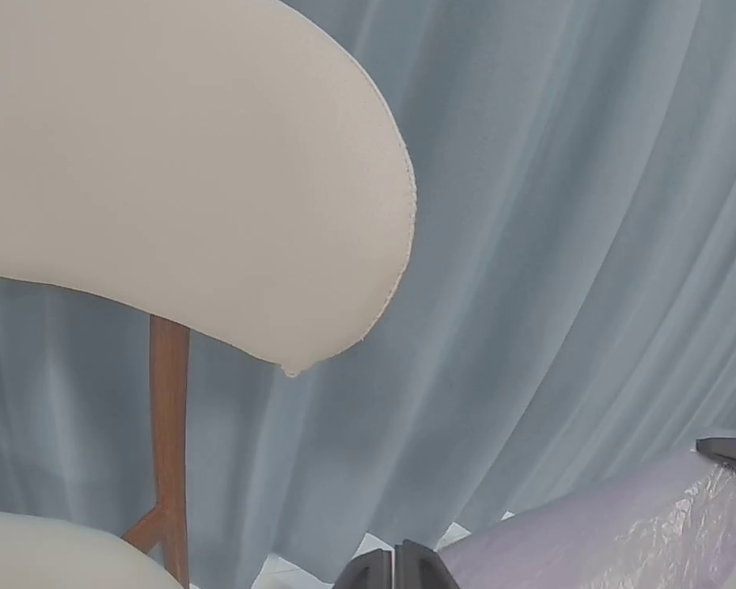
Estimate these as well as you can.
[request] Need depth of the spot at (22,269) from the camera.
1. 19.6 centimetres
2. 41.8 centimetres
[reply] 1
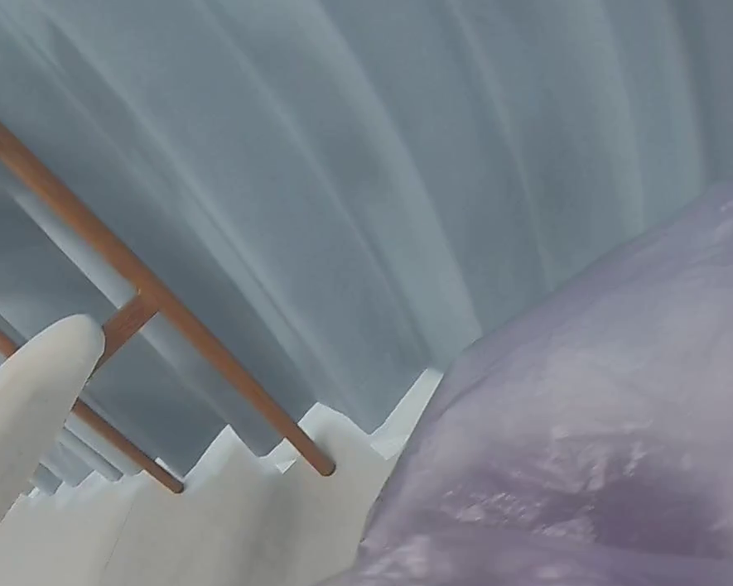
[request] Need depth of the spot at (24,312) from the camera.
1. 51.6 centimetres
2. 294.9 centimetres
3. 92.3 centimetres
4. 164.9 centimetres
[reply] 1
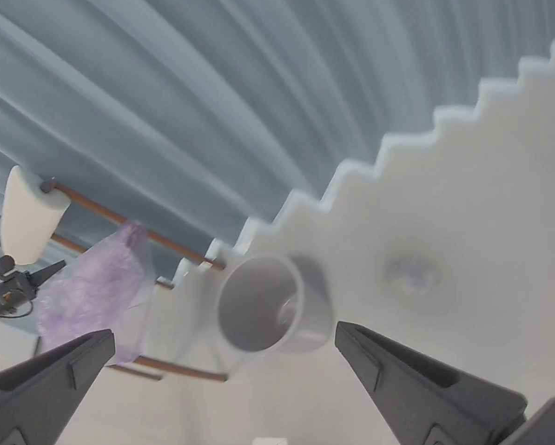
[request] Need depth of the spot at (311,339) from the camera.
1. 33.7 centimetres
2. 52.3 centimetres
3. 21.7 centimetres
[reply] 2
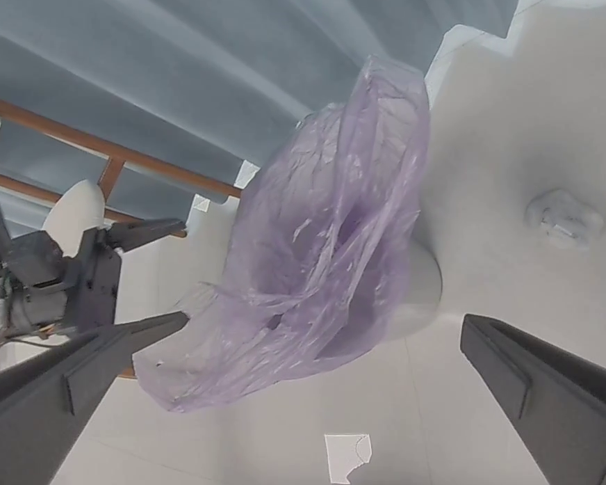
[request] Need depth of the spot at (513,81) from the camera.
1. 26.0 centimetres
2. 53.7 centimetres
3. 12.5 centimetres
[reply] 2
